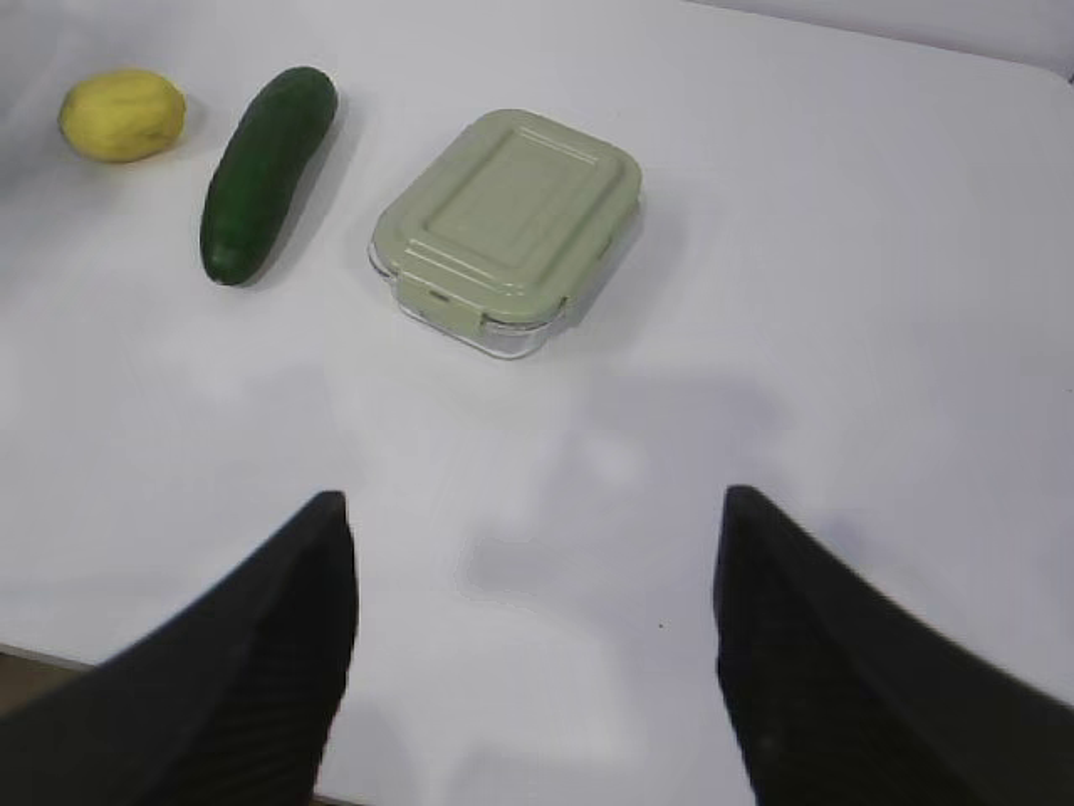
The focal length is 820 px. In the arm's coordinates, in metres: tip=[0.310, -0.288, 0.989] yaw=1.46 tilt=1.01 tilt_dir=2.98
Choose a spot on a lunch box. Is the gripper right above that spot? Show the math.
Lunch box: at (507, 220)
Spot straight below the gripper: (477, 774)
Gap right in the picture ≈ 0.008 m
Gap up in the picture ≈ 0.236 m
Picture right, in the arm's axes = (cos(yaw), sin(yaw)) = (cos(1.46), sin(1.46)) = (0.111, 0.994)
Picture up, in the arm's axes = (-sin(yaw), cos(yaw)) = (-0.994, 0.111)
Move = gap right * picture right + gap up * picture up = 0.008 * (0.111, 0.994) + 0.236 * (-0.994, 0.111) = (-0.234, 0.034) m
Target = tip + move = (0.310, -0.288) + (-0.234, 0.034) = (0.076, -0.254) m
Distance to move = sqrt((-0.234)^2 + 0.034^2) = 0.236 m
Lined up (within 0.02 m)? 0.236 >= 0.02, so no
